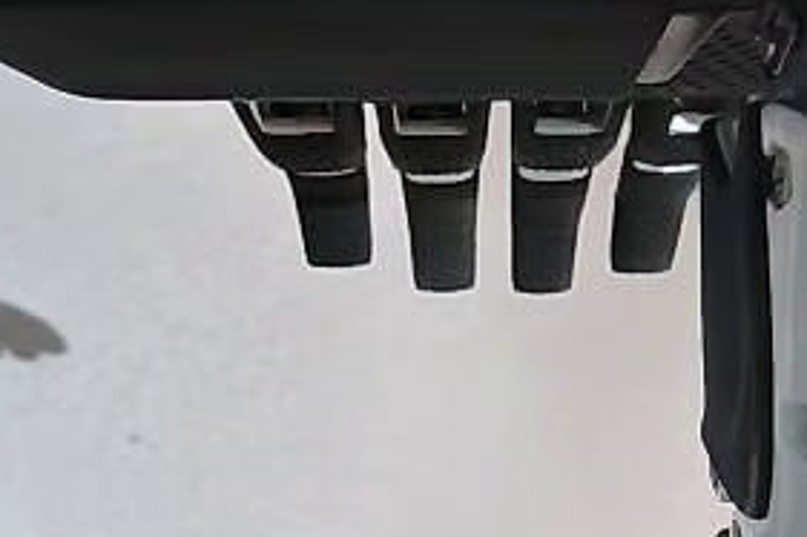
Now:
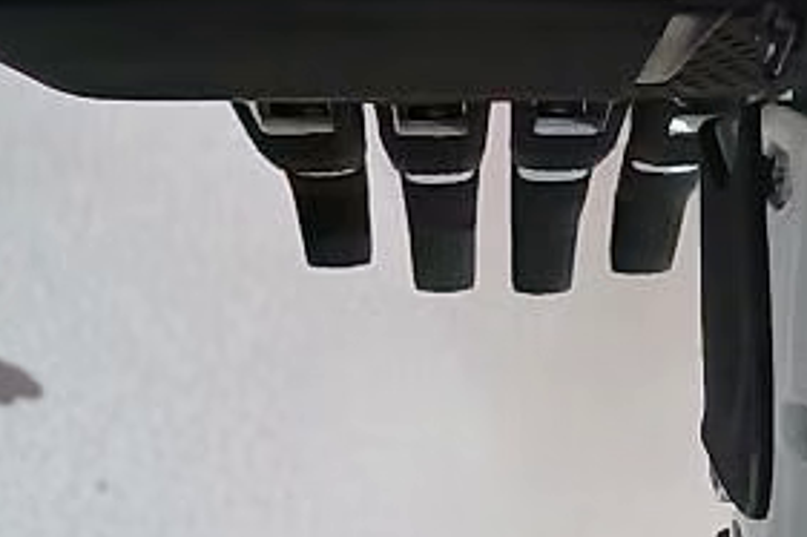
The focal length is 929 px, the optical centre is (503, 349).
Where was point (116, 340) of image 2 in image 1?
[140, 290]
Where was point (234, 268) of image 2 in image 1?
[256, 214]
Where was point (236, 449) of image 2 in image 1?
[264, 398]
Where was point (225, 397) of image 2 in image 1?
[251, 346]
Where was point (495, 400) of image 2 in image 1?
[521, 344]
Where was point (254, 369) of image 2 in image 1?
[279, 317]
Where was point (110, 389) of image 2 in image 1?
[136, 340]
